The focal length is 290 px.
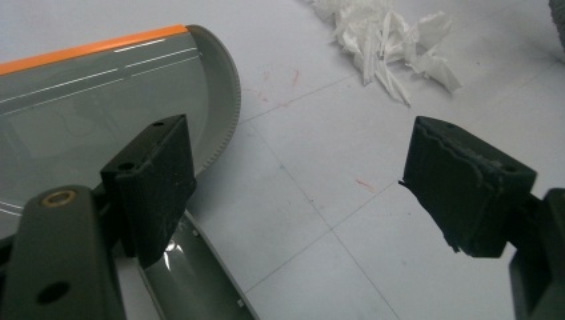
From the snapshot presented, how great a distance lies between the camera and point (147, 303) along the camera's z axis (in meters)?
0.134

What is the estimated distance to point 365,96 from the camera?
9.36 inches

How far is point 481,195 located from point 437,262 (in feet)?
0.407

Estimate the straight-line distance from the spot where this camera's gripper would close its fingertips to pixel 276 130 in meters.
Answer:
0.095

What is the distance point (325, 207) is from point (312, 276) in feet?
0.138

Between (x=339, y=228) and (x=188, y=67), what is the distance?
0.156m

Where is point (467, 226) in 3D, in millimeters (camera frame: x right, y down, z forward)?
(49, 18, 77)

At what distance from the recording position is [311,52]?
25.3cm

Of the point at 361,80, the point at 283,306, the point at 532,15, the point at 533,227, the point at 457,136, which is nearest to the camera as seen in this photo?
the point at 533,227

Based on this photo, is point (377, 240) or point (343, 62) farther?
point (343, 62)

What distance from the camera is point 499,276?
0.178 meters

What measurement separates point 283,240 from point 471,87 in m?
0.241

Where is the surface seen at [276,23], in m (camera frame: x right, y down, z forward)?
(-0.006, -0.125, 0.264)

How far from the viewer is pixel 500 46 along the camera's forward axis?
1.077 ft

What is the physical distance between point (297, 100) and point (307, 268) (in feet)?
0.398

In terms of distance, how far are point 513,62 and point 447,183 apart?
0.332 meters

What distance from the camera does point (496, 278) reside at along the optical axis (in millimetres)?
177

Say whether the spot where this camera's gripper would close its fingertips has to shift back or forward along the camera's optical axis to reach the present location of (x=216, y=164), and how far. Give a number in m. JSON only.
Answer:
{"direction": "forward", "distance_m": 0.070}

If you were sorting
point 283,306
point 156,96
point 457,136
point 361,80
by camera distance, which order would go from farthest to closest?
point 361,80
point 156,96
point 283,306
point 457,136

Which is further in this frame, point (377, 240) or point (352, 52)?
point (352, 52)

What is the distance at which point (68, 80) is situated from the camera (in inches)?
7.33

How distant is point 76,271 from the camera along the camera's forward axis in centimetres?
5.0

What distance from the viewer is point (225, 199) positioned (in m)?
0.168

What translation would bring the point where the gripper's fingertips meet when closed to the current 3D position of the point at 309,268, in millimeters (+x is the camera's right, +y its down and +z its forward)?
(10, 64, 50)

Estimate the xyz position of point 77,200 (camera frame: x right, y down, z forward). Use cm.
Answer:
(-4.7, 0.9, 6.7)

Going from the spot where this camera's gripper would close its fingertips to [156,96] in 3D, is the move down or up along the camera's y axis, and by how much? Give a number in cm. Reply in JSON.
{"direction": "up", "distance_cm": 3.8}

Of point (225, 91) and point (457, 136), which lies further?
point (225, 91)
